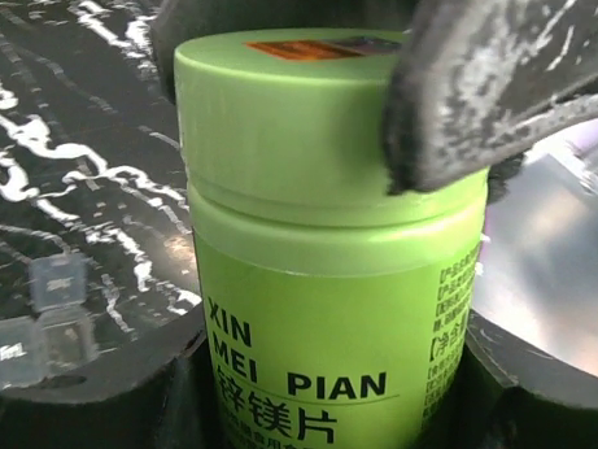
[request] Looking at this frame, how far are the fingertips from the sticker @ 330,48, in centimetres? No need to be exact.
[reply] 8
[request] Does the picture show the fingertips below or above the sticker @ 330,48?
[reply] Below
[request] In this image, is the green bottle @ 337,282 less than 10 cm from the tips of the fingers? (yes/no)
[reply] Yes
